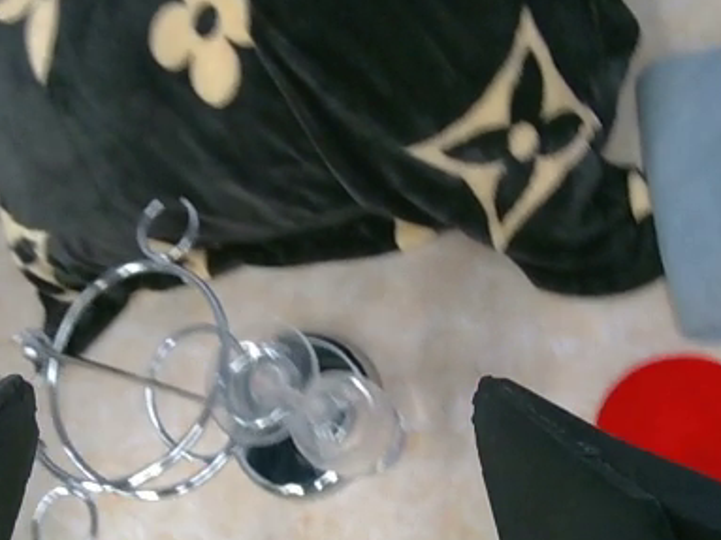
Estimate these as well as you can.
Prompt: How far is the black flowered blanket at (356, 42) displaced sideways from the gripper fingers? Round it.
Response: right by 0.06 metres

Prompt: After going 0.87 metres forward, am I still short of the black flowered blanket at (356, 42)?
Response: no

